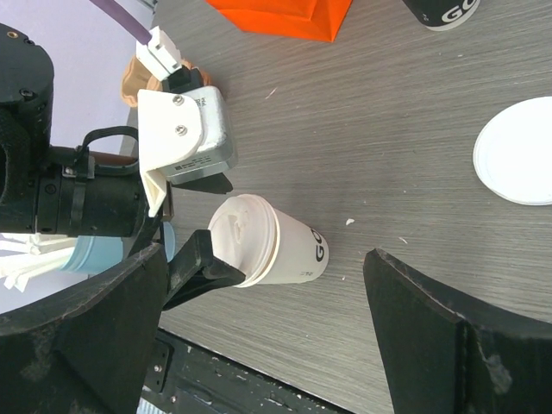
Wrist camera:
The side-to-side move that centers the gripper on the lid at pixel (x=544, y=146) is 22.8 centimeters right.
For the fingertips to be even with the lid at pixel (x=544, y=146), the arm must advance 15.4 centimeters.
The approach-axis offset between the TCP and the cup at pixel (x=267, y=245) is 10.7 centimeters.
